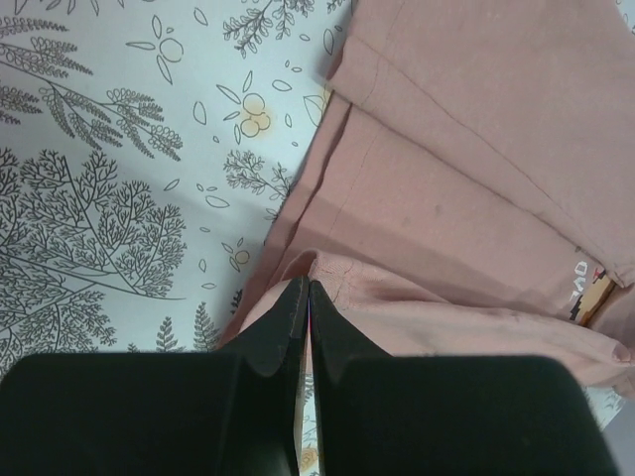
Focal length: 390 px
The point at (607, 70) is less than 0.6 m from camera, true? Yes
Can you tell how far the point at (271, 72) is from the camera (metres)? Approximately 0.160 m
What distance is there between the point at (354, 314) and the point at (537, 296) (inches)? Approximately 7.7 in
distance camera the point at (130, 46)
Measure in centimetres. Approximately 13.5 cm
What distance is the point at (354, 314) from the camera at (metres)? Approximately 0.218 m
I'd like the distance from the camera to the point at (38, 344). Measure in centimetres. Approximately 16.6 cm
